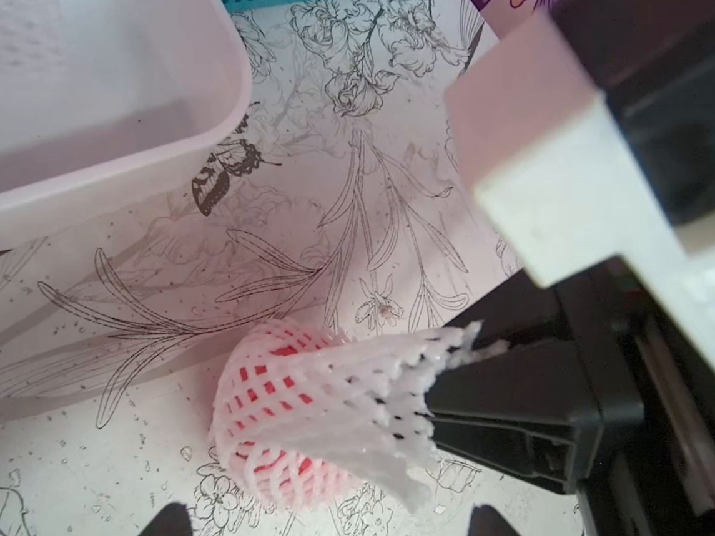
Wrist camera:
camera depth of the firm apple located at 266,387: 151 millimeters
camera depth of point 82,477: 179 millimeters
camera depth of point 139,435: 196 millimeters
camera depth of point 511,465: 145 millimeters
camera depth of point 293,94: 313 millimeters
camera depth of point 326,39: 350 millimeters
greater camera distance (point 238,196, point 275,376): point 238,196
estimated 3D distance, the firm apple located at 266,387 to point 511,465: 90 millimeters
